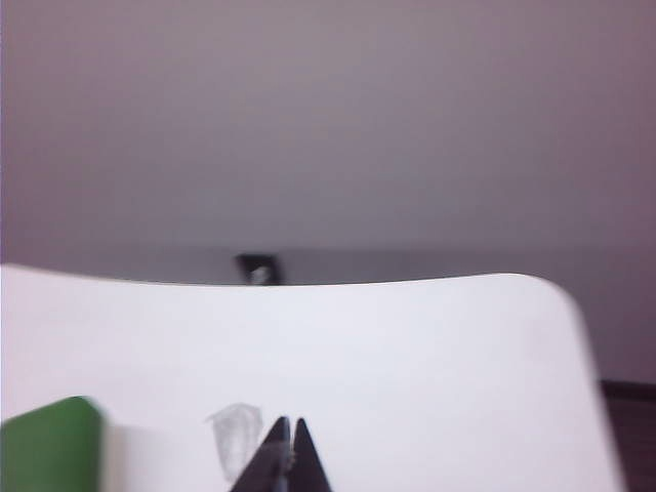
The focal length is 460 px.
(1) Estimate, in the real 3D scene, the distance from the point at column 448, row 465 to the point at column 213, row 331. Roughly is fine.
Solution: 10in.
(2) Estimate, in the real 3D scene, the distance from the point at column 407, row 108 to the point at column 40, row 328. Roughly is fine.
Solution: 21in.
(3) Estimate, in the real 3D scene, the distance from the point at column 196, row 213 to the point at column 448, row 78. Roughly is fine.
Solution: 21in.
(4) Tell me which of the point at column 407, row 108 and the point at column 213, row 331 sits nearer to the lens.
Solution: The point at column 213, row 331.
